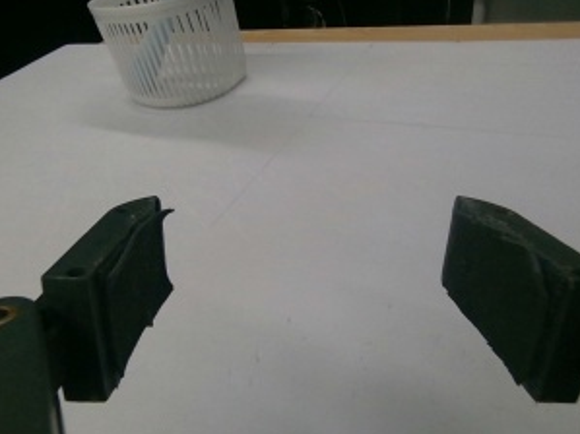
Query: distance from the point at (367, 293) to the point at (311, 124) (metres)?
Result: 0.16
Query: Checking: how far is the point at (315, 423) from my camera right now (metres)?
Result: 0.16
Query: How far are the point at (315, 423) and the point at (321, 12) from each other (metres)?
Result: 1.98
